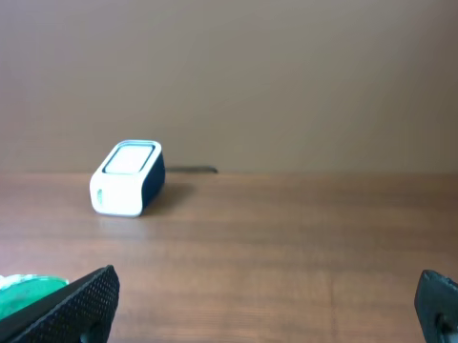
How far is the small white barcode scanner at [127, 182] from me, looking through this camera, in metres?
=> 0.480 metres
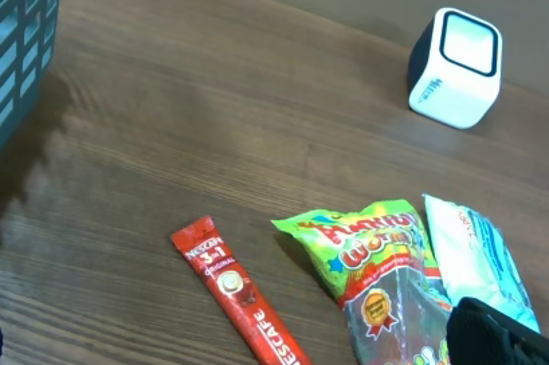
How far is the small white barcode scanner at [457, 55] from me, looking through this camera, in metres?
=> 0.496 metres
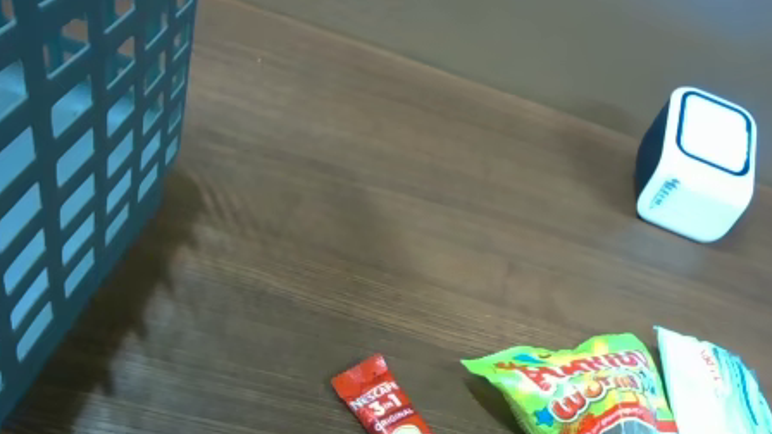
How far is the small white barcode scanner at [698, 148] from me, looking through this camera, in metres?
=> 0.496 metres
